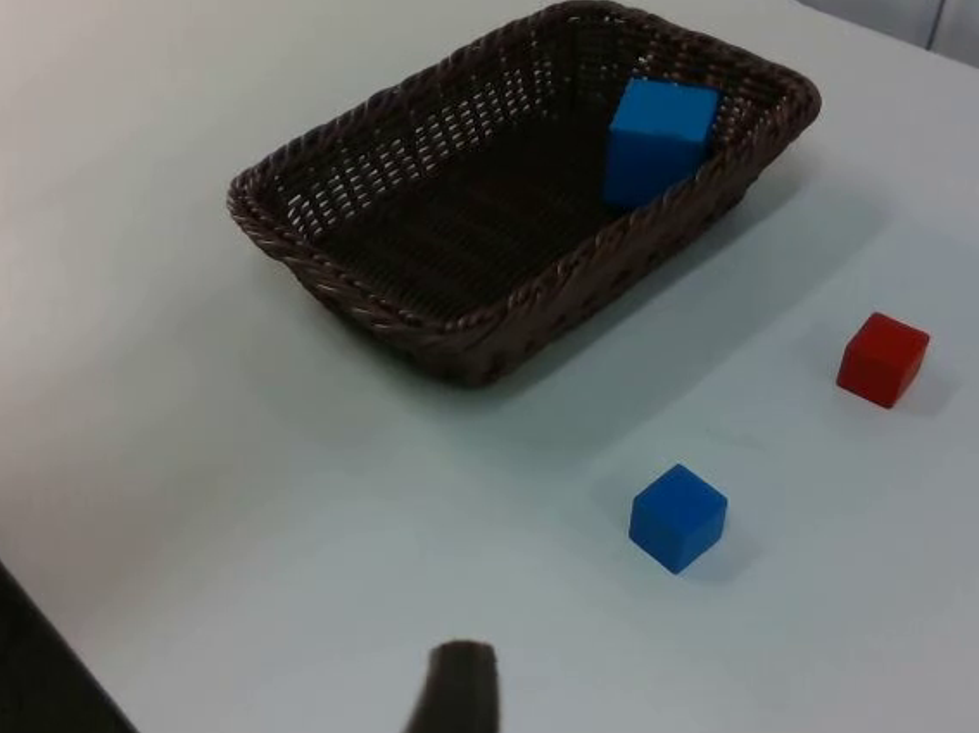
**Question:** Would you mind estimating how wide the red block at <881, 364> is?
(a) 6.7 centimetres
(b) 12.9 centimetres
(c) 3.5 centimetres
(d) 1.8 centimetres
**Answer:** c

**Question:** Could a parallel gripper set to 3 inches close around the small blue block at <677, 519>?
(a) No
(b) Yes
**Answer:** b

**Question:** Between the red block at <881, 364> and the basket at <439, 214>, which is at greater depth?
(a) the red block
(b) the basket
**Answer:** b

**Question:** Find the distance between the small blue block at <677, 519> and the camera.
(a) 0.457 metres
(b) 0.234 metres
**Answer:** a

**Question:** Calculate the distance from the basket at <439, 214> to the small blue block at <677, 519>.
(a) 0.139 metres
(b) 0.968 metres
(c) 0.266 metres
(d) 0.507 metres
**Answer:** c

